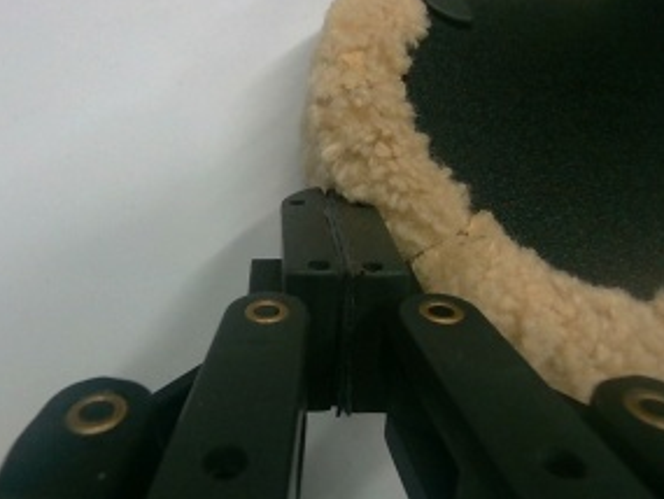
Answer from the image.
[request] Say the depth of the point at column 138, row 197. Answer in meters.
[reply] Maybe 0.138 m.
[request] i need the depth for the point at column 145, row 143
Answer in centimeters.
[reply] That's 14.6 cm.
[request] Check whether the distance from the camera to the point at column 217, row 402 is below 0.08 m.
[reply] Yes.
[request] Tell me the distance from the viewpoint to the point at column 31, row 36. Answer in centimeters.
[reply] 15.6 cm or so.
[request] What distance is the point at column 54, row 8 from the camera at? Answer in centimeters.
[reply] Roughly 16.3 cm from the viewpoint.
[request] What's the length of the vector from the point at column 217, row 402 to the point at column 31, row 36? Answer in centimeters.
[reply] About 15.3 cm.
